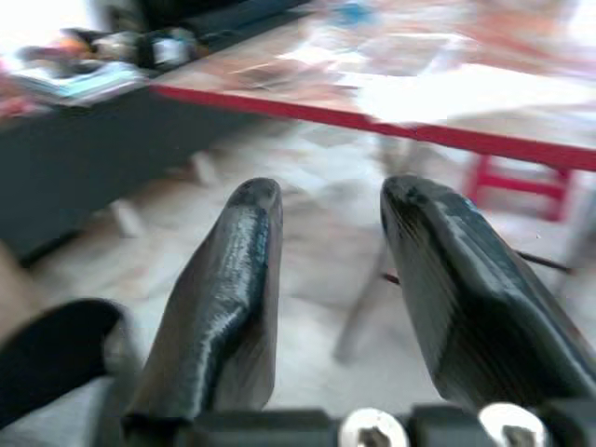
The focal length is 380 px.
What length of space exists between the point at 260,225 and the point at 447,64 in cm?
44.4

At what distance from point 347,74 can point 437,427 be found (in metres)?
0.43

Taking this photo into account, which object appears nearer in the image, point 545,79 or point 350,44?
point 545,79

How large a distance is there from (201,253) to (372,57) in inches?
18.71

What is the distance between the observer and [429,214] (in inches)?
2.76

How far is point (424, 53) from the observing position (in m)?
0.47

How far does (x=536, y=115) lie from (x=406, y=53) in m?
0.21

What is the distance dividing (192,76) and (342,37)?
9.24 inches

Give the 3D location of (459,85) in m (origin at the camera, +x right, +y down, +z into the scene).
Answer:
(0.168, -0.137, 0.384)

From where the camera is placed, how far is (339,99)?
1.245 feet

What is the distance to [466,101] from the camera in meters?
0.35

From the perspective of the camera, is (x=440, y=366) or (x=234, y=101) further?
(x=234, y=101)

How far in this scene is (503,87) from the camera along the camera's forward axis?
374 mm

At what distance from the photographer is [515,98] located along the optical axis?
1.158ft

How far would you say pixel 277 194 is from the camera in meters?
0.09

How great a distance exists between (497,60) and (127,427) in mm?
516

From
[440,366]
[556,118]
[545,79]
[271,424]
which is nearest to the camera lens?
[271,424]

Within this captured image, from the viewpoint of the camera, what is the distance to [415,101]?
0.36 m

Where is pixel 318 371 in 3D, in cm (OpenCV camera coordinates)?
(5.6, 35.9, 90.2)

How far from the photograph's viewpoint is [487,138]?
0.31 metres

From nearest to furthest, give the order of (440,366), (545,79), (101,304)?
(440,366), (545,79), (101,304)

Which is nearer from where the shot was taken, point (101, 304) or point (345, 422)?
point (345, 422)

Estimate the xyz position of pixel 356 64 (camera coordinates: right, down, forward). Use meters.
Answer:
(0.075, -0.188, 0.459)
